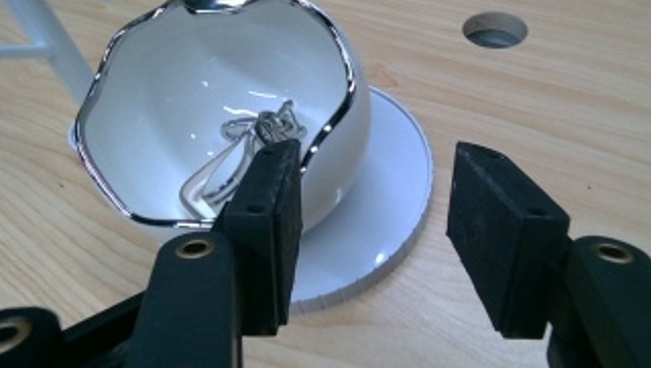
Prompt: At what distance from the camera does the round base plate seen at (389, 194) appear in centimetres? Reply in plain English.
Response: Somewhere near 24.6 cm.

